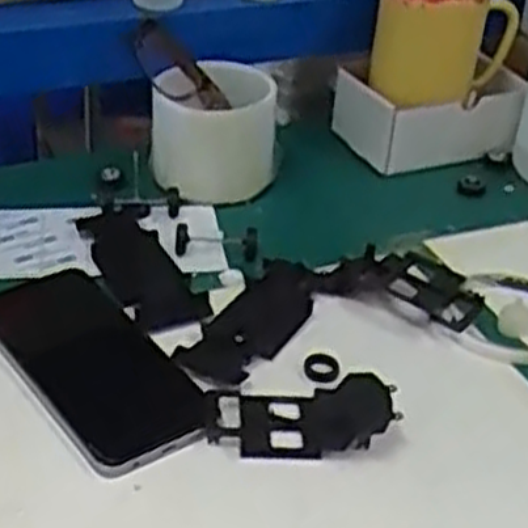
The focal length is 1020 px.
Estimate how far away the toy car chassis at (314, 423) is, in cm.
53.6
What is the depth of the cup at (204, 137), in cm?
74.8
